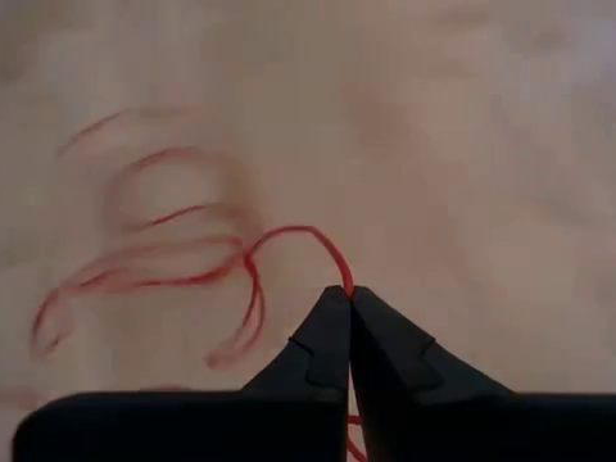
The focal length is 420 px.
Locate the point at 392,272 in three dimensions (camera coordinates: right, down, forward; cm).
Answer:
(4.7, 2.3, 23.1)

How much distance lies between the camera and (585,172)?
24.8 cm

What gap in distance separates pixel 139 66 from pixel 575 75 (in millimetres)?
310

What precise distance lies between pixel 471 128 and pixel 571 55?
0.318 feet

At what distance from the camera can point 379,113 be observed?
0.277m

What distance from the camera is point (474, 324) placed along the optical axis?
8.51 inches

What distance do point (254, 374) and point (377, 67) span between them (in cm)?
22.0

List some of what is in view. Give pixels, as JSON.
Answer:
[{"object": "cord", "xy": [345, 280]}]

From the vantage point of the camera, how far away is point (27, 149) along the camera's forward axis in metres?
0.288

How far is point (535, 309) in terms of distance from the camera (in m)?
0.217

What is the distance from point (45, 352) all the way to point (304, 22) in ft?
0.928

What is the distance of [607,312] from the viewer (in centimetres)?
21.4

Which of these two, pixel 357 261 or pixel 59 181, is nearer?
pixel 357 261

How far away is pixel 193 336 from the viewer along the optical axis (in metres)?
0.225

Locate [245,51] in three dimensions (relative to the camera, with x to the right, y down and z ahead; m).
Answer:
(-0.046, -0.134, 0.311)

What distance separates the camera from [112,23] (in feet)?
1.102
